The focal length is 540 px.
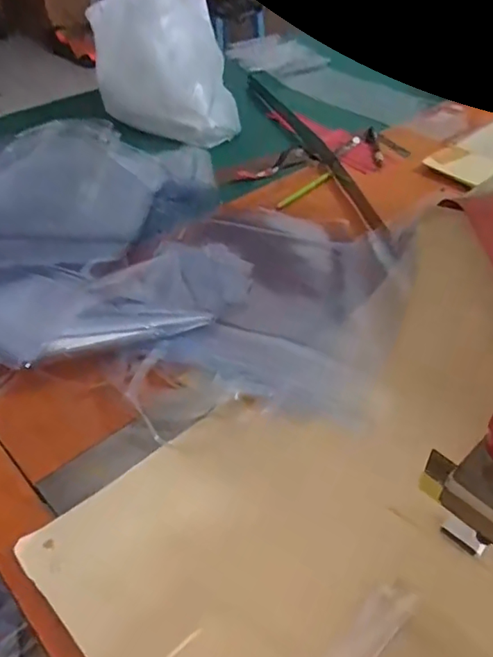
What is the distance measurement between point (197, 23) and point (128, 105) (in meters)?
0.177

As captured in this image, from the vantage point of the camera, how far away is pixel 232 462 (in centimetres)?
43.4

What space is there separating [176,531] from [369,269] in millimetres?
357

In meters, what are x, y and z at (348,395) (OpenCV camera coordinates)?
(0.091, 0.060, 0.477)

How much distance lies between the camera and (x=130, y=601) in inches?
14.42

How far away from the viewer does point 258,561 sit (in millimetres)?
401

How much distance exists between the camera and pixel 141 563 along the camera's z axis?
382 millimetres

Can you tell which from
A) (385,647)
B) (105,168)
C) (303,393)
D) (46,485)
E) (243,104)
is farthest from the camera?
(243,104)

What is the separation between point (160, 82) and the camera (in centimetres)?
87.3

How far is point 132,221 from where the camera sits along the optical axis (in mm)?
691

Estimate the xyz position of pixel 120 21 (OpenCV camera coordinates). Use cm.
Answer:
(-19.9, -48.4, 86.2)

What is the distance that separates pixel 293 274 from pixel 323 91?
1.985ft

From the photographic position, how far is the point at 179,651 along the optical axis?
32.5cm

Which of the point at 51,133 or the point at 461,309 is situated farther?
the point at 51,133

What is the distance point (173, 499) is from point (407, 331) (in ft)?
0.905

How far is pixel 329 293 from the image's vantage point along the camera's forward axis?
0.596m

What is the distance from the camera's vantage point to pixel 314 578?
15.73 inches

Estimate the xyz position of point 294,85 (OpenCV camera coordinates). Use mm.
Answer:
(94, -479, 1073)

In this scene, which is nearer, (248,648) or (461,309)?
(248,648)

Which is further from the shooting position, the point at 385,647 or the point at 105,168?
the point at 105,168

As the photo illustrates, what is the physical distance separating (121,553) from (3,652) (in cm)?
88.3

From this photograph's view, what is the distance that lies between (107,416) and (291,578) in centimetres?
20.4

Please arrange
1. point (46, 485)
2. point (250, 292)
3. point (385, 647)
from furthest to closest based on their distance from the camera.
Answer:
point (250, 292) → point (46, 485) → point (385, 647)
